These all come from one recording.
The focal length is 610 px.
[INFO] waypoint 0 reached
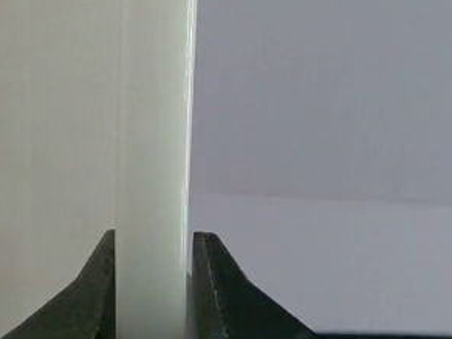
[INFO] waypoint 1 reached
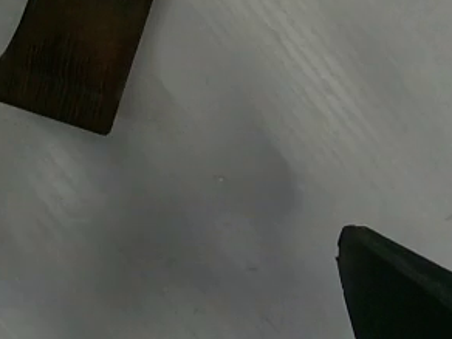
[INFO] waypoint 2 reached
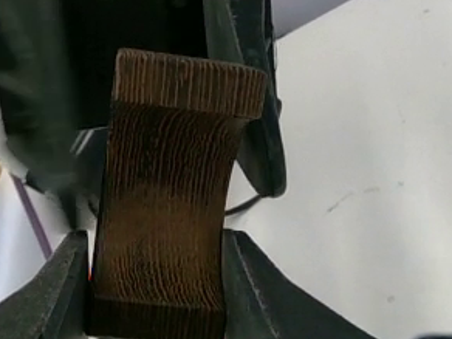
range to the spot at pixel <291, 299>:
0.10 m
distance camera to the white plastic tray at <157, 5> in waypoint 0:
0.09 m
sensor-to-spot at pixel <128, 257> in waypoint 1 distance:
0.17 m
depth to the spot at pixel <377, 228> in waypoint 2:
0.43 m
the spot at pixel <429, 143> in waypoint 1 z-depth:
0.17 m
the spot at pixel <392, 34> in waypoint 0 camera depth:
0.42 m
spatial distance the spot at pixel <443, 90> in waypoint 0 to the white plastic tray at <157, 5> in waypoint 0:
0.38 m
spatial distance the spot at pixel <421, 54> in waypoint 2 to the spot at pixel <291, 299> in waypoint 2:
0.46 m
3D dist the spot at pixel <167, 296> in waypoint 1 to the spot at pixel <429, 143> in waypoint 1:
0.08 m
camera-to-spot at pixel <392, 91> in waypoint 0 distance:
0.43 m
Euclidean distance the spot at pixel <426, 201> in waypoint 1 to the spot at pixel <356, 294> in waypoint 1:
0.05 m
